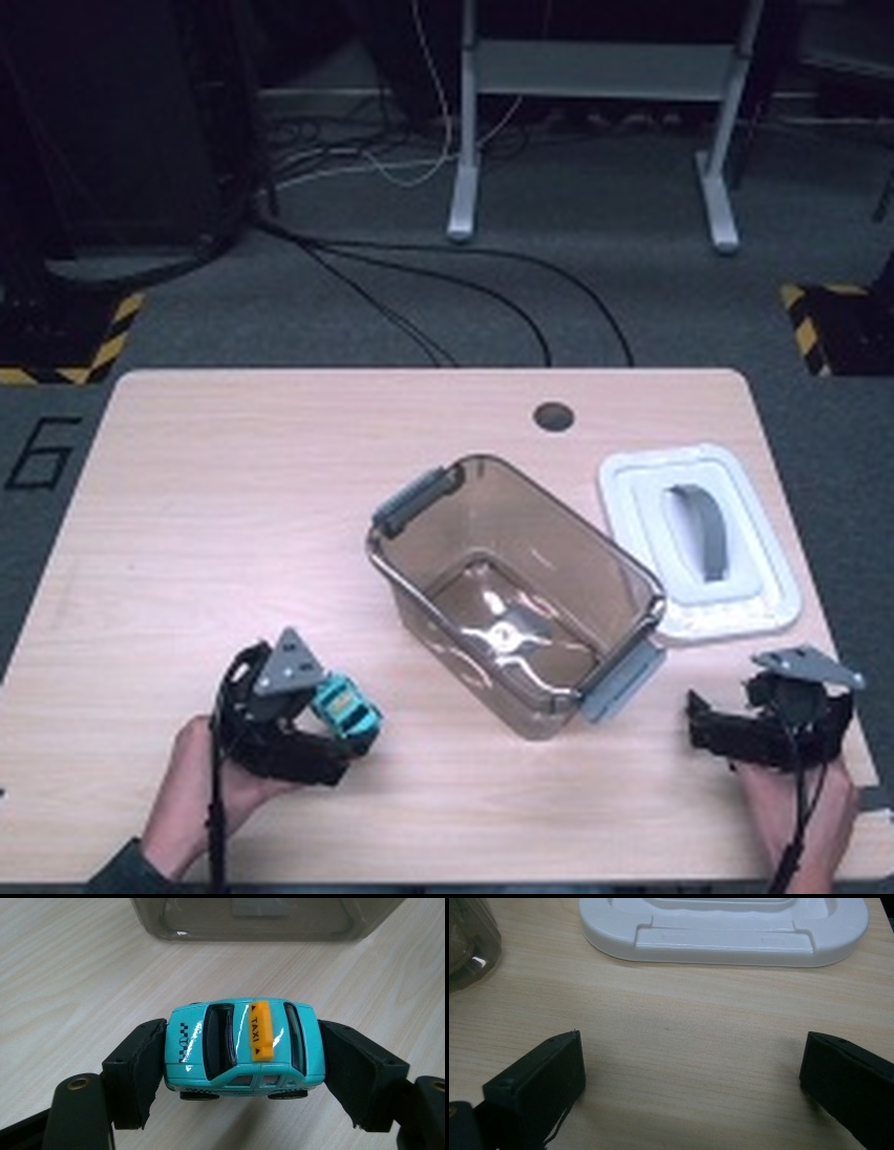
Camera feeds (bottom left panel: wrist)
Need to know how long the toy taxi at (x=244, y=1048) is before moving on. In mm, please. 60 mm
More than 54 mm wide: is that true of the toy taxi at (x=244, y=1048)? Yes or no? No
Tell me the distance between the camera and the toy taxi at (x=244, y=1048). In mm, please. 77 mm
